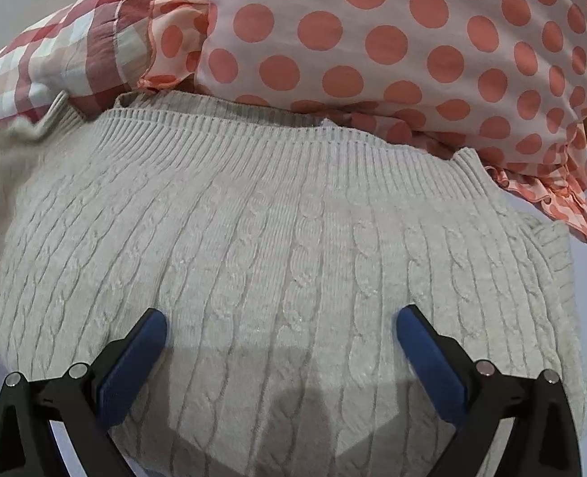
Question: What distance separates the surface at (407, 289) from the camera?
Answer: The distance between the lens and the surface at (407, 289) is 12.2 cm.

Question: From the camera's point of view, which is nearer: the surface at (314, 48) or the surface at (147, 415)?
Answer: Looking at the surface at (314, 48) and the surface at (147, 415), what sits nearer the lens is the surface at (147, 415).

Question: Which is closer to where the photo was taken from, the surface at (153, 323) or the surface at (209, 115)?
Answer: The nearer to the camera, of the surface at (153, 323) and the surface at (209, 115), is the surface at (153, 323).

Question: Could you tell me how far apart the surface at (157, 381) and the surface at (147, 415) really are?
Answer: The real-world distance between the surface at (157, 381) and the surface at (147, 415) is approximately 1.6 cm.

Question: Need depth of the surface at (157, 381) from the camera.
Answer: Along the camera's viewing axis, the surface at (157, 381) is 9.2 cm out.

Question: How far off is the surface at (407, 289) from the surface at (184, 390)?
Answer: Measured in 3D, the distance from the surface at (184, 390) to the surface at (407, 289) is 10.8 cm.

